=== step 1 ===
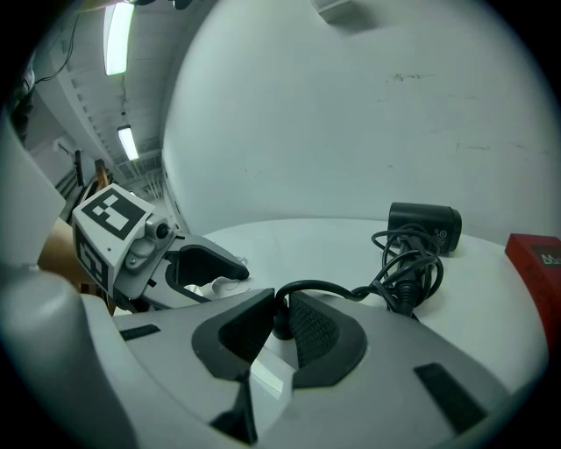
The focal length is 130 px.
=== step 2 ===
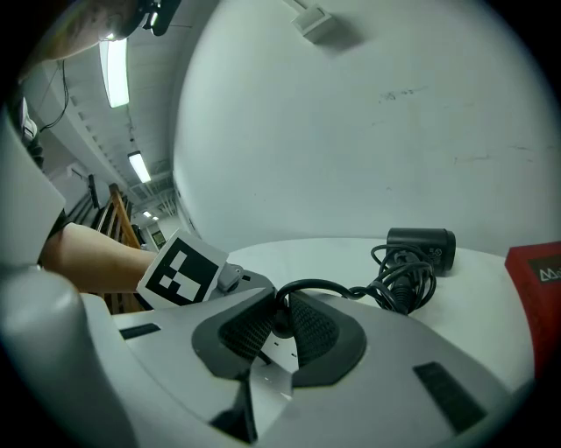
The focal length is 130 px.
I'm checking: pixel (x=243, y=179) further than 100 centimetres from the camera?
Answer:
No
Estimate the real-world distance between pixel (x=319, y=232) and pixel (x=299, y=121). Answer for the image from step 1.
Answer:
Approximately 30.2 centimetres.
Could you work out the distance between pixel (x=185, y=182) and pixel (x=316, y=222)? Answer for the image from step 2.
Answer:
Around 198.4 centimetres.
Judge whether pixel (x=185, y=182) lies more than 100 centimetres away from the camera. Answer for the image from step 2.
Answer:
Yes
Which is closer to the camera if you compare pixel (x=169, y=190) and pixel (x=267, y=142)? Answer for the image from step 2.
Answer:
Pixel (x=267, y=142) is in front.
